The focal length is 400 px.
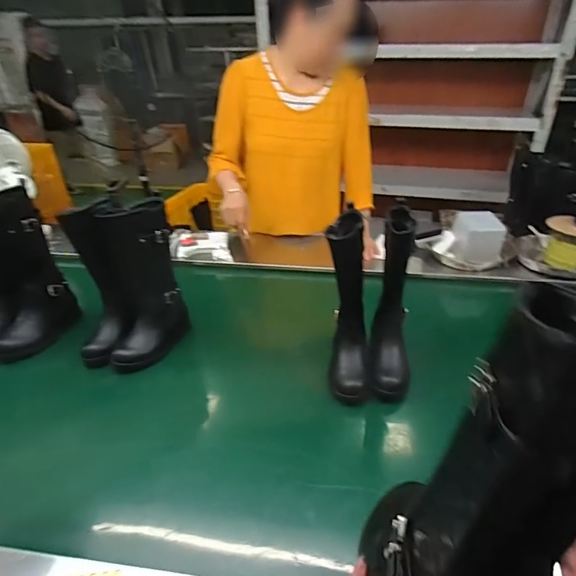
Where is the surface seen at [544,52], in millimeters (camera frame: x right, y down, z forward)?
(1170, -1036, 1922)

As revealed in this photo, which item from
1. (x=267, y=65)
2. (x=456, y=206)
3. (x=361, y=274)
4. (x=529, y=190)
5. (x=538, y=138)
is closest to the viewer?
(x=361, y=274)

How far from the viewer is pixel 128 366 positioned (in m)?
0.827

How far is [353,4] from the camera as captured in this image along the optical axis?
108.1cm

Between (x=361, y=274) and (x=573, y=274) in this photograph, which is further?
(x=573, y=274)

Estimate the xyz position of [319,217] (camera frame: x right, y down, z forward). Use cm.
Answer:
(11.1, -21.4, 135.7)

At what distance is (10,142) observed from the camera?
1.381 m

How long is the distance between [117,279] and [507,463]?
32.88 inches

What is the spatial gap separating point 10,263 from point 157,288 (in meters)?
0.285

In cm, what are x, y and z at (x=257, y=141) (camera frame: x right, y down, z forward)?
(-8.3, -41.0, 126.2)

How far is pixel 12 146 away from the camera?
4.572 ft

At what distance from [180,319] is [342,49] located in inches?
32.60

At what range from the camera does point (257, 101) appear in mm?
1208

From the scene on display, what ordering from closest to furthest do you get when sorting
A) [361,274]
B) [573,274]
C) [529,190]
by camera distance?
[361,274] → [573,274] → [529,190]

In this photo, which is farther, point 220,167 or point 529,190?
point 529,190

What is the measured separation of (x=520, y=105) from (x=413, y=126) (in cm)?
62.9

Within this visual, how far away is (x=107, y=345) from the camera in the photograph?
2.808 ft

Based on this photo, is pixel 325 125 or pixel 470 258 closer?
pixel 470 258

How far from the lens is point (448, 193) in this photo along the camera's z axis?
2.240m

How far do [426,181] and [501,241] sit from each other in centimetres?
145.5

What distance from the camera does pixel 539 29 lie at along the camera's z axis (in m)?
2.232

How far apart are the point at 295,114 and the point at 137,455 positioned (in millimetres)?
957

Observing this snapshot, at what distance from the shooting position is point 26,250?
0.886m
